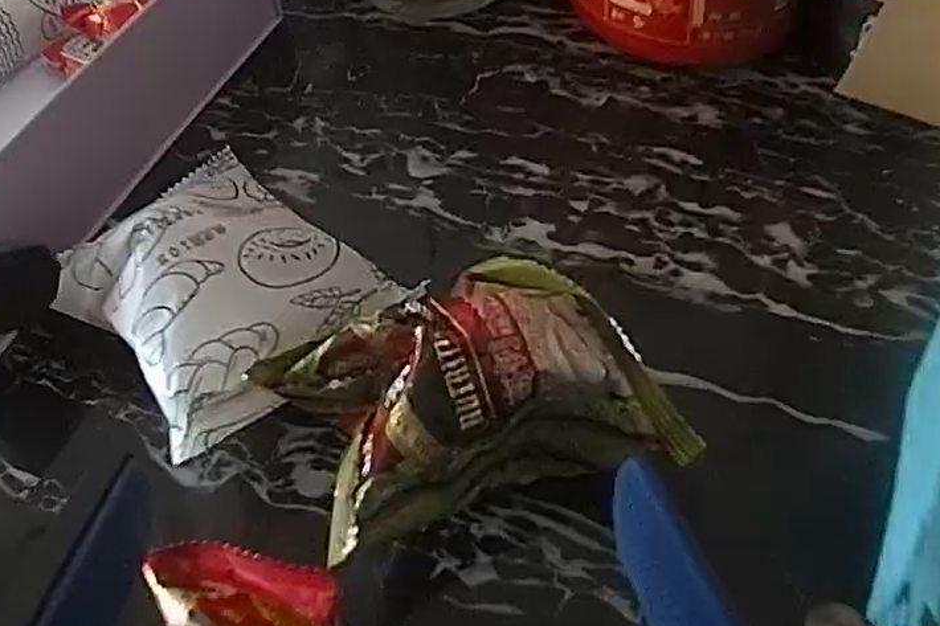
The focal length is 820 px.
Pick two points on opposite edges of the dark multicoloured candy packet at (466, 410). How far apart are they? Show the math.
Actual size ~ 7.3 cm
Endpoints: (340, 464), (628, 343)
Apparent size = sqrt((628 - 340)**2 + (464 - 343)**2) = 312 px
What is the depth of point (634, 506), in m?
0.105
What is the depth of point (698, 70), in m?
0.306
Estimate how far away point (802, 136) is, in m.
0.274
